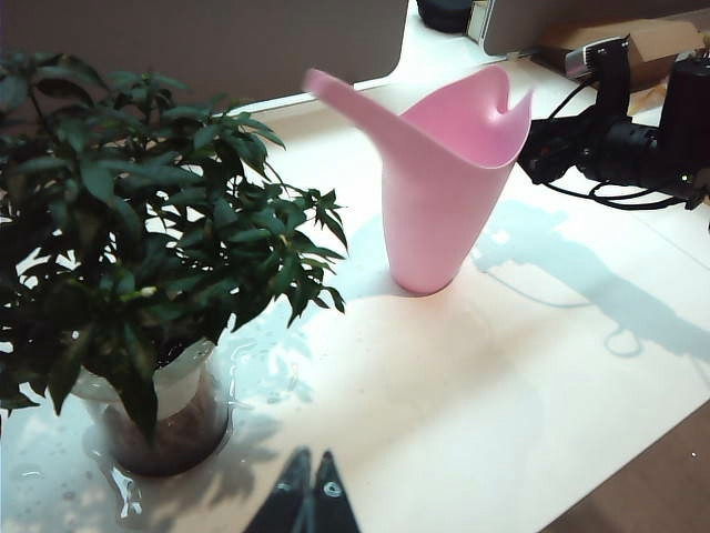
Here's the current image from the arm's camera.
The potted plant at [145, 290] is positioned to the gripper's left.
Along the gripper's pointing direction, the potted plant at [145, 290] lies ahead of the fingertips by 0.080 meters.
